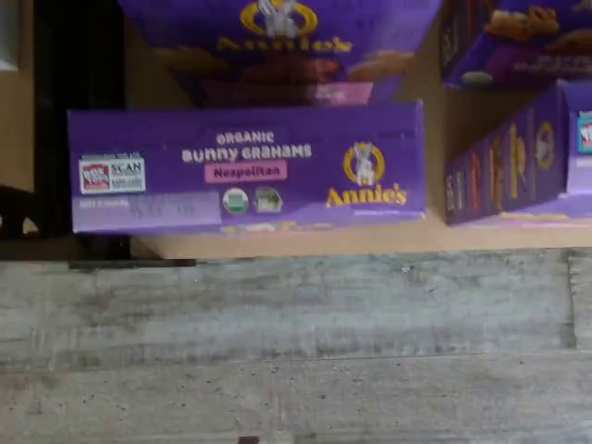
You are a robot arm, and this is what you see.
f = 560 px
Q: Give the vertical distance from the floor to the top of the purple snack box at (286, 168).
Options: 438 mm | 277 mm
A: 277 mm
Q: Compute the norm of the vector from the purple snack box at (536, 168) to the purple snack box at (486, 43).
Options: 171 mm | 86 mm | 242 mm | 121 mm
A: 121 mm
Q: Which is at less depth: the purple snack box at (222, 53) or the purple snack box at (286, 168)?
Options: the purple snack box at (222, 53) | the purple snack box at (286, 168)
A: the purple snack box at (286, 168)
